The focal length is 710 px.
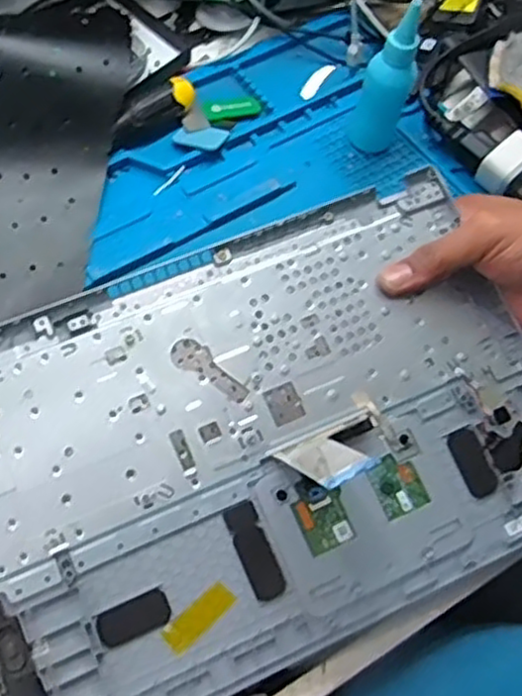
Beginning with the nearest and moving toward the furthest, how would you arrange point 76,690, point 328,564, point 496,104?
1. point 76,690
2. point 328,564
3. point 496,104

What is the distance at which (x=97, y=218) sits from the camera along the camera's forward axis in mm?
497

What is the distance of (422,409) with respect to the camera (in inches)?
17.58

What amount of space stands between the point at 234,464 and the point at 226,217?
0.621 ft

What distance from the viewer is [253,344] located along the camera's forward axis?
436 mm

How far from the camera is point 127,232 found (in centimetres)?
49.3

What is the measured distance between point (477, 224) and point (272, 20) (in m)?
0.28

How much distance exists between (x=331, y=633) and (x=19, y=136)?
14.90 inches

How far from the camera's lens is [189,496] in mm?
408

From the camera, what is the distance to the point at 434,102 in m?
0.59

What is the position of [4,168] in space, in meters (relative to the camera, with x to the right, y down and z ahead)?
(-0.179, -0.125, 0.479)

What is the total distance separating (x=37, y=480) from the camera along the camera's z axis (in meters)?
0.39

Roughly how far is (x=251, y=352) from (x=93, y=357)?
9.5cm

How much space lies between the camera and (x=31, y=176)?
0.49m

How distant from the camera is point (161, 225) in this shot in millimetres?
498

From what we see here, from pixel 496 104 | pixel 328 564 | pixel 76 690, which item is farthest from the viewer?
pixel 496 104

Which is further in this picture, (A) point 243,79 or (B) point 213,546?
(A) point 243,79

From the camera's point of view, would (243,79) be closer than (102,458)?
No

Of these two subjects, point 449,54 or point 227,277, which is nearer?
point 227,277

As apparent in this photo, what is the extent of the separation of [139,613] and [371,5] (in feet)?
1.68

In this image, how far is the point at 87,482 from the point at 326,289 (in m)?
0.19

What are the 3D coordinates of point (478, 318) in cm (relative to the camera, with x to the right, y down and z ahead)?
(13.9, -2.0, 47.0)

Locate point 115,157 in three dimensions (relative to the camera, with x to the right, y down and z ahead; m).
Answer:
(-0.110, -0.144, 0.527)
